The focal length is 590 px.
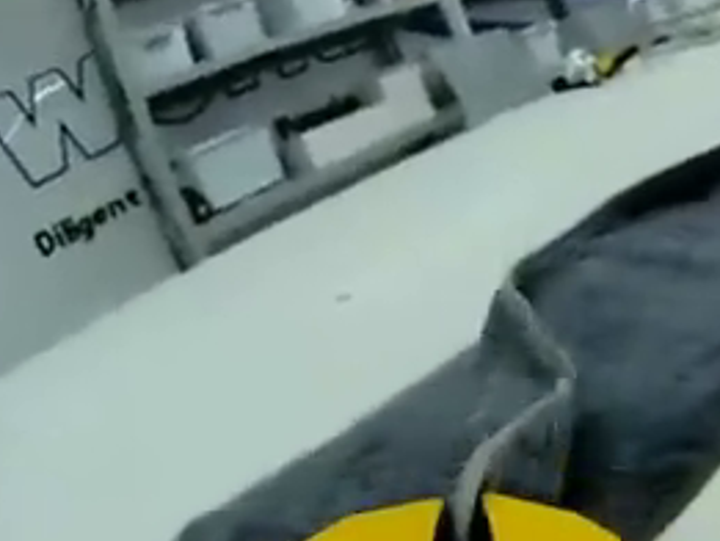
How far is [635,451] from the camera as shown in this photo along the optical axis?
17.9 centimetres

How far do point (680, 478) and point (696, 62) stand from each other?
3.711 feet

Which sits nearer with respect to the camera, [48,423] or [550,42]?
[48,423]

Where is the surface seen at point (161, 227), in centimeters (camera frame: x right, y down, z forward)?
(-91.3, -18.5, 257.0)

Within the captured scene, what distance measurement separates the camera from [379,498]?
20.8cm

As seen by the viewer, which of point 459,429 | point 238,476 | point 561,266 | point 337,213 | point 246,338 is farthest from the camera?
point 337,213

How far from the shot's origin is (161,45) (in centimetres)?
209.2

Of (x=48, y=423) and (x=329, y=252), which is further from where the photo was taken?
(x=329, y=252)

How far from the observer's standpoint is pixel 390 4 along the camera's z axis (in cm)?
237.6

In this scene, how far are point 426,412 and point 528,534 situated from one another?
177mm

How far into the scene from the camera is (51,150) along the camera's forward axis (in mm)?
2305

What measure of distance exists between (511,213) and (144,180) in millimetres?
2306

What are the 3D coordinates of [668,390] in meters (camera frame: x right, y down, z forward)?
(0.116, 0.047, 0.198)

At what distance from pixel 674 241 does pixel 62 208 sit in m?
2.551

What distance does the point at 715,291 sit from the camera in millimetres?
244

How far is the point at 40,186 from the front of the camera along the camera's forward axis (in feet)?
7.516

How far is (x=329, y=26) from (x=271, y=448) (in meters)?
2.209

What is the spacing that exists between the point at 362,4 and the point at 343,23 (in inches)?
33.27

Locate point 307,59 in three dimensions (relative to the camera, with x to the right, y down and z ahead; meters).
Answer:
(-0.291, -1.066, 2.855)

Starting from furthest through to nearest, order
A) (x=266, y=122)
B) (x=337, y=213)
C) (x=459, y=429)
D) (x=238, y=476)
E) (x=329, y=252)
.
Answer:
(x=266, y=122)
(x=337, y=213)
(x=329, y=252)
(x=238, y=476)
(x=459, y=429)

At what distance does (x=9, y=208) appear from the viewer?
221.9 cm

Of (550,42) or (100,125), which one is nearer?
(100,125)

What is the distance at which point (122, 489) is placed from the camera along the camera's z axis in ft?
1.084
